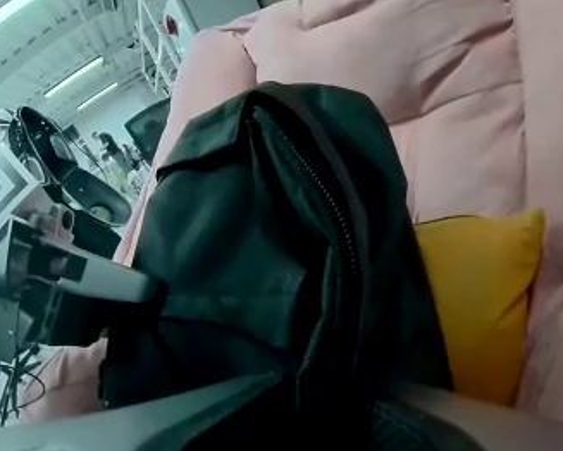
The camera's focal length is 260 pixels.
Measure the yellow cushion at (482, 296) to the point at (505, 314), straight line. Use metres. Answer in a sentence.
In the real scene, the yellow cushion at (482, 296) and the point at (505, 314) are separated by 0.020m, point to point.
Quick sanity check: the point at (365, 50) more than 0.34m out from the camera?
No
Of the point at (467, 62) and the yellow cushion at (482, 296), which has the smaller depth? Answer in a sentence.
The nearer to the camera, of the point at (467, 62) and the yellow cushion at (482, 296), is the yellow cushion at (482, 296).
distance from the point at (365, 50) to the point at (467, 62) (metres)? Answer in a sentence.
The distance from the point at (365, 50) to the point at (467, 62) is 0.108m.
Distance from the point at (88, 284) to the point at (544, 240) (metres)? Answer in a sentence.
The estimated distance from the point at (88, 284) to the point at (544, 240) is 0.351m.
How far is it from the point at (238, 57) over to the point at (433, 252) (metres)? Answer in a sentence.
Between the point at (238, 57) and the point at (433, 252), the distance is 0.405m.
